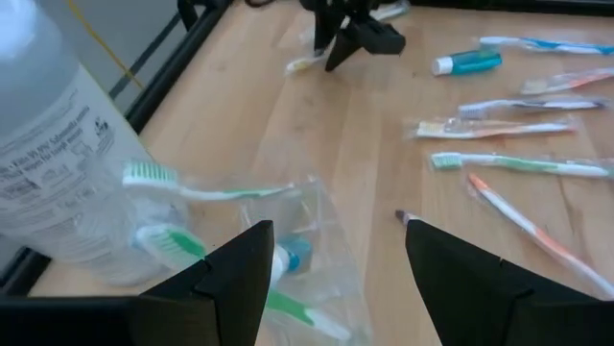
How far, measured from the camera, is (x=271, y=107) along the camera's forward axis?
405 mm

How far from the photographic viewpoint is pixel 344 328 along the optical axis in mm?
253

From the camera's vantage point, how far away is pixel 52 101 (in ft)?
0.50

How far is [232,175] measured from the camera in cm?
34.6

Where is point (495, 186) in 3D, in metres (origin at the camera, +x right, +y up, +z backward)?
(0.193, -0.011, -0.320)

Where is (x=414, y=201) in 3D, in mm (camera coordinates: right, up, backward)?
(107, -25, -315)

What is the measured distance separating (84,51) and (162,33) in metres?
0.50

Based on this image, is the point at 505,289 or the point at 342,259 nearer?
the point at 505,289

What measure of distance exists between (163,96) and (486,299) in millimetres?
450

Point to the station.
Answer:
(287, 255)

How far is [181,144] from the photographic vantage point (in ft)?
1.23

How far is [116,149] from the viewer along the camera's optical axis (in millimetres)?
197

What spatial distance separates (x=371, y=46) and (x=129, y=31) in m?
2.35

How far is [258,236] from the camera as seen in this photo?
0.09 meters

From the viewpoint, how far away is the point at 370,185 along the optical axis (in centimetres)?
32.9

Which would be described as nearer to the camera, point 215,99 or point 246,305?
point 246,305

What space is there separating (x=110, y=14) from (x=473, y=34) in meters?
2.63

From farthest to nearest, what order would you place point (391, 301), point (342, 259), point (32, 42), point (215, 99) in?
1. point (215, 99)
2. point (342, 259)
3. point (391, 301)
4. point (32, 42)
